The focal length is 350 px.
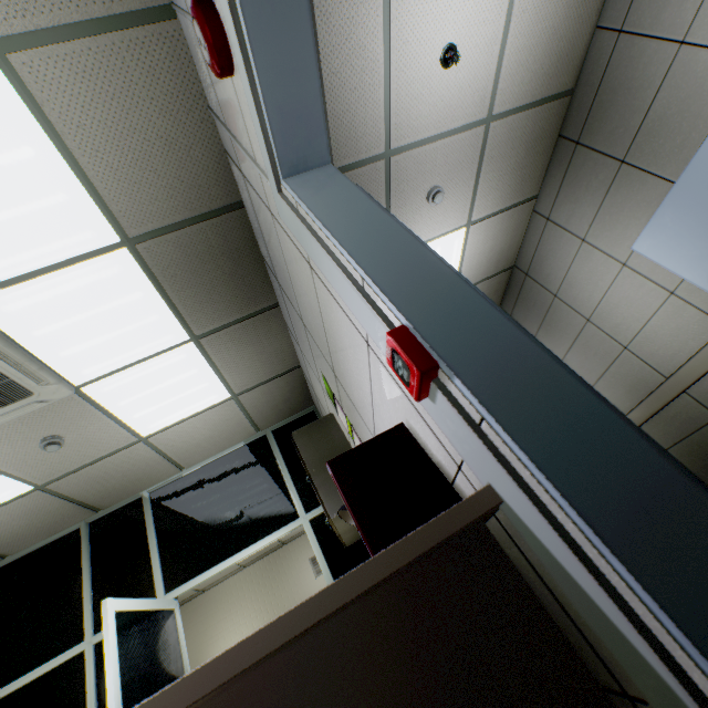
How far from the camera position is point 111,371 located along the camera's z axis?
2955 millimetres

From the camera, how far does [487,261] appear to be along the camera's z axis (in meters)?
4.45

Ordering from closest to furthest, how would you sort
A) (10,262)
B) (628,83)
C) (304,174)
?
(304,174)
(10,262)
(628,83)

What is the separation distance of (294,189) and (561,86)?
10.8 feet

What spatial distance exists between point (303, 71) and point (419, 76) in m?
1.87

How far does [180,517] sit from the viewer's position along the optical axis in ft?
13.5

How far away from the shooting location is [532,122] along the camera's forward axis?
3.26 m

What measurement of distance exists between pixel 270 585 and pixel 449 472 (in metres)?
9.06

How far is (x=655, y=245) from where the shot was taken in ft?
9.86

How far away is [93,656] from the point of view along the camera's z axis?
3391mm

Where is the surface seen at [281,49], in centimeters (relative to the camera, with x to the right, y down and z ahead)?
(-21, -89, 104)

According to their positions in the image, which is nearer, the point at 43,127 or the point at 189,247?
the point at 43,127

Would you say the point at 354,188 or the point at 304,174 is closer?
the point at 354,188

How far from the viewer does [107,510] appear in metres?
4.21

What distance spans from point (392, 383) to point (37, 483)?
162 inches

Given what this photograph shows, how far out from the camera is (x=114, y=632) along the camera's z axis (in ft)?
9.06

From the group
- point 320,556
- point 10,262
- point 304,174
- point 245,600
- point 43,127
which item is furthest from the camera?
point 245,600

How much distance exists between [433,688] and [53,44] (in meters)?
2.71

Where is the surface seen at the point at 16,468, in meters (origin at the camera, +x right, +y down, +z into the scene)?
(-3.04, 1.03, 3.18)

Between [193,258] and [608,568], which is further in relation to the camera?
[193,258]

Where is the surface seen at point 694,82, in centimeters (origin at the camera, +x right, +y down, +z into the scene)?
(244, -194, 254)

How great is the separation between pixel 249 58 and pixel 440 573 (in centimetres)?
145

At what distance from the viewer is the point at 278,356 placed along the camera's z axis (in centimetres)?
382
